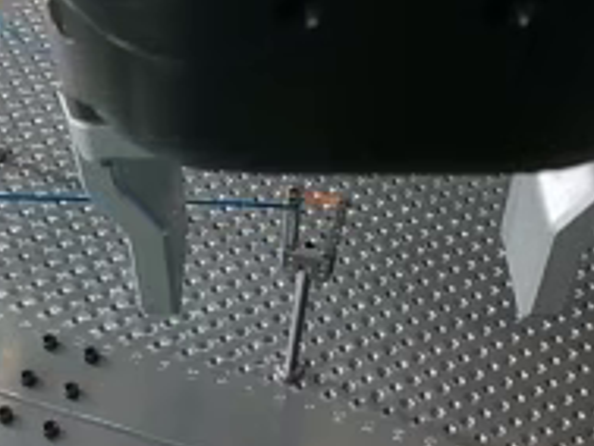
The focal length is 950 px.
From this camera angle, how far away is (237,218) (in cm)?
73.3

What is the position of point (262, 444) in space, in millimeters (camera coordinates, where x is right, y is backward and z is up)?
(-22, -597, -139)

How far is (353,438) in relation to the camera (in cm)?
60.6

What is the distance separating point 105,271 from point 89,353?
0.240 feet

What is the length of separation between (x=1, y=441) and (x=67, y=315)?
103 mm

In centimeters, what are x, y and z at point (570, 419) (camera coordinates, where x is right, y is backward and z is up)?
(17.9, -63.2, -12.9)

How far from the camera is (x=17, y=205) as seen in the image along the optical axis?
2.359 feet

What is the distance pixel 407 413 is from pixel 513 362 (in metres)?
0.091

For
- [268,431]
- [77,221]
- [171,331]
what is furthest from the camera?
[77,221]

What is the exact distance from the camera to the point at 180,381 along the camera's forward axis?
2.043 ft

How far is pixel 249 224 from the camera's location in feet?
2.396

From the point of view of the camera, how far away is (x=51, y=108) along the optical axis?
2.631 ft

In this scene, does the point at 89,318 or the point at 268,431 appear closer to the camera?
the point at 268,431

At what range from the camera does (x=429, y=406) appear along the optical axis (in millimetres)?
629

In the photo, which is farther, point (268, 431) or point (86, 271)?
point (86, 271)

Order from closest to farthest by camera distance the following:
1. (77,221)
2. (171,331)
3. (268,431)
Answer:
(268,431)
(171,331)
(77,221)

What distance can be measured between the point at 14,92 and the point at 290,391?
1.229 feet

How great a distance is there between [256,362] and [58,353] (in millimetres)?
131

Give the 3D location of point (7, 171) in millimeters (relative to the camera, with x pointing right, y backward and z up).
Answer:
(-226, -744, 41)

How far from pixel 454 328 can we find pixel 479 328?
18 mm

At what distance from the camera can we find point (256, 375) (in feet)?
2.078

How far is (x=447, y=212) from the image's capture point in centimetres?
76.1
